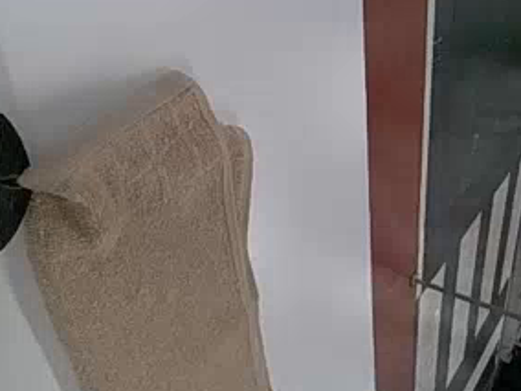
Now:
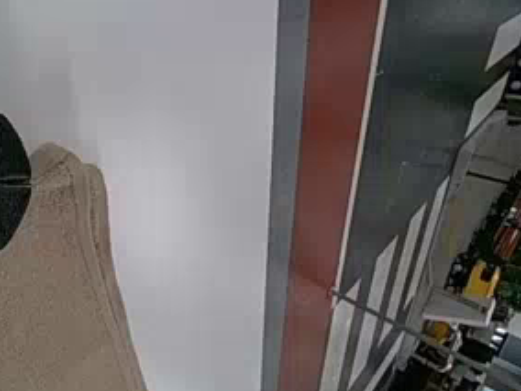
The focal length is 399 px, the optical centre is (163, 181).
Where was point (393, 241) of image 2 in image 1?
[477, 219]
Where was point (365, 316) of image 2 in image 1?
[456, 303]
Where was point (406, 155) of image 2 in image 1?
[479, 124]
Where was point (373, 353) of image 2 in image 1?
[470, 344]
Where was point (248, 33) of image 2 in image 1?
[338, 3]
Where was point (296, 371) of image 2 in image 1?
[386, 369]
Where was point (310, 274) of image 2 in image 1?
[390, 263]
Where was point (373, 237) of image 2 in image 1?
[453, 217]
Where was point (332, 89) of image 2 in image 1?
[388, 65]
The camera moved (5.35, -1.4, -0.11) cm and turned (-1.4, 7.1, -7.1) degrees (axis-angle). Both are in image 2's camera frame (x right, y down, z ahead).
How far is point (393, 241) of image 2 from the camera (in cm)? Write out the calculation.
Match in image 1: (477, 219)
Lens distortion: small
Corrected for the turn = (477, 219) rotated by (1.4, -7.1, 7.1) degrees = (397, 239)
Parallax in x = 397 - 393 = 4 px, too small to triangulate
Depth by eye ≈ 436.5 cm
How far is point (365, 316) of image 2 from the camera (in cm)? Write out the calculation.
Match in image 1: (456, 303)
Lens distortion: small
Corrected for the turn = (456, 303) rotated by (1.4, -7.1, 7.1) degrees = (369, 313)
Parallax in x = 369 - 365 = 4 px, too small to triangulate
Depth by eye ≈ 441.9 cm
